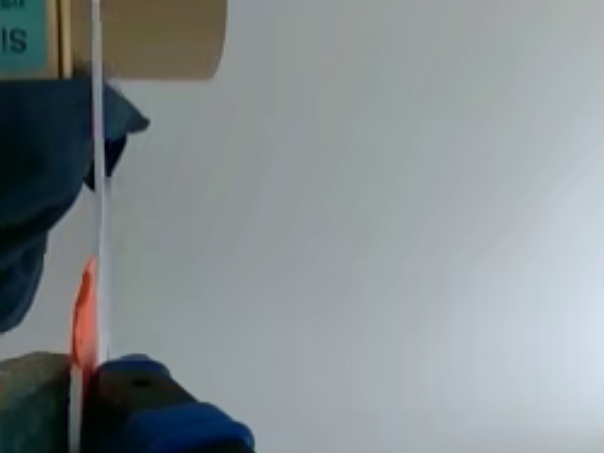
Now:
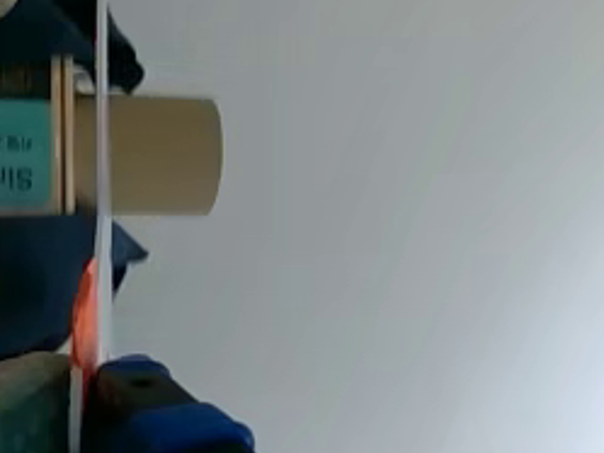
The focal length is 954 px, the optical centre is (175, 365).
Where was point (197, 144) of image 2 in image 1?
[200, 2]
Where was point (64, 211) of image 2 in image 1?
[60, 76]
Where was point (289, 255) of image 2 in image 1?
[295, 129]
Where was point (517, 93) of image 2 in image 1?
out of view
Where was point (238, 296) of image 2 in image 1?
[243, 172]
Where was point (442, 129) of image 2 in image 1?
out of view
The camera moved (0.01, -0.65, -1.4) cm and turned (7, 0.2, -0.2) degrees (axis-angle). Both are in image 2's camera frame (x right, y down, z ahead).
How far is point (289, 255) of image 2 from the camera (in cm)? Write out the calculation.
Same point in image 1: (295, 129)
Lens distortion: small
With the camera's turn undone = (295, 129) rotated by (-7, -0.2, 0.2) degrees = (290, 250)
Disparity in y = 250 − 255 = -5 px, too small to triangulate
Depth ≈ 132.5 cm
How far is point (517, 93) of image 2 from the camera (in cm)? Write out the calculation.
Same point in image 1: out of view, so can't triangulate
Depth ≈ 108.5 cm
